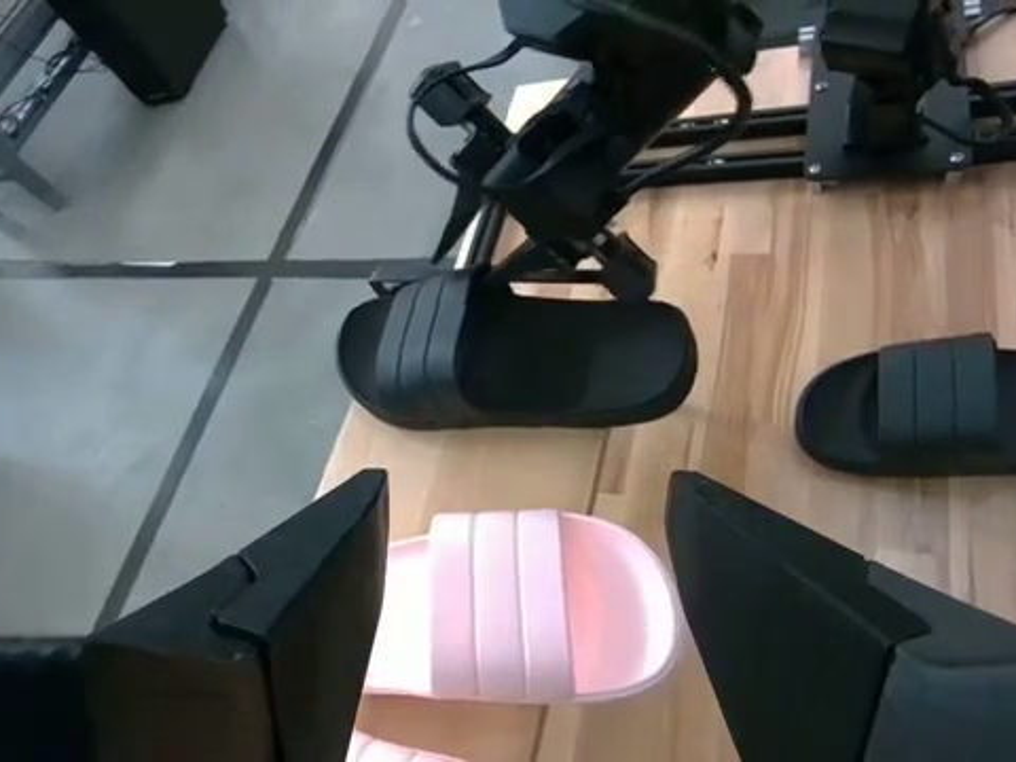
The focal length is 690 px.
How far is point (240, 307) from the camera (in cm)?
228.3
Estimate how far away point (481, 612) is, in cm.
34.6
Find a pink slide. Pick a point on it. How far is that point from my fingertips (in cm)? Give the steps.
Where the fingertips would meet: at (542, 507), depth ≈ 11.0 cm
Pink slide: at (525, 604), depth ≈ 34.2 cm
Forward = object depth - fingertip depth = 34.2 - 11.0 = 23.2 cm
Right of the fingertips ≈ 1.4 cm
Down from the fingertips ≈ 8.9 cm
Straight-line distance = √(forward² + right² + down²) = √(23.2² + 1.4² + 8.9²) = 24.9 cm
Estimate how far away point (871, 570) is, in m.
0.072
